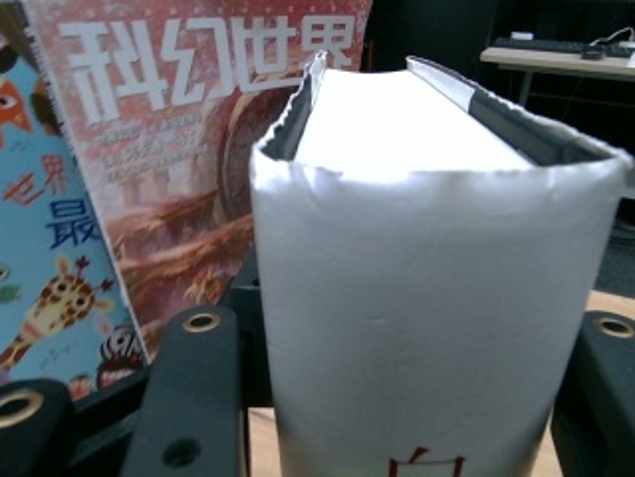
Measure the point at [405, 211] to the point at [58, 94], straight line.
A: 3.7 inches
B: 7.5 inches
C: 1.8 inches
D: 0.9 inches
B: 7.5 inches
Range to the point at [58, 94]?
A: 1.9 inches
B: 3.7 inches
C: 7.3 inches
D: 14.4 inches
C: 7.3 inches
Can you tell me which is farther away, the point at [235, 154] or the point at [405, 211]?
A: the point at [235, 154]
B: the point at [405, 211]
A: the point at [235, 154]
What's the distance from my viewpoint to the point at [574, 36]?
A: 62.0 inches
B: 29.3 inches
A: 62.0 inches
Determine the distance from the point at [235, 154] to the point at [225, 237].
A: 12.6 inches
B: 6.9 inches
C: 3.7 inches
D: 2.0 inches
D: 2.0 inches
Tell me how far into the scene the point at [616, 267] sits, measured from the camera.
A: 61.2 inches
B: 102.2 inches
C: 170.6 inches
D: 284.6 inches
A: 61.2 inches
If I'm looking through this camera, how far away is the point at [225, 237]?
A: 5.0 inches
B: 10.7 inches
B: 10.7 inches
